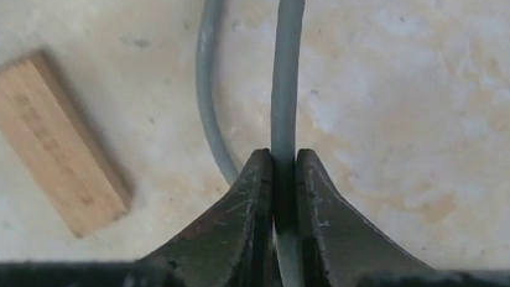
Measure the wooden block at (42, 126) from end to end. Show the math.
Real size ≈ 7.4 cm
Edge pixels: (5, 67), (104, 225)
Size in pixels = √((104 − 5)² + (225 − 67)²) = 186 px
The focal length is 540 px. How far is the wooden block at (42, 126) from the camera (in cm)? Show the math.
Depth = focal length × real size ÷ size in pixels = 540 × 7.4 ÷ 186 = 21.5 cm
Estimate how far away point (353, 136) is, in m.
0.25
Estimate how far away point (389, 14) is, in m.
0.24
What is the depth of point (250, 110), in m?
0.24
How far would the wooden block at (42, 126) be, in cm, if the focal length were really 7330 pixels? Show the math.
Depth = focal length × real size ÷ size in pixels = 7330 × 7.4 ÷ 186 = 291.6 cm
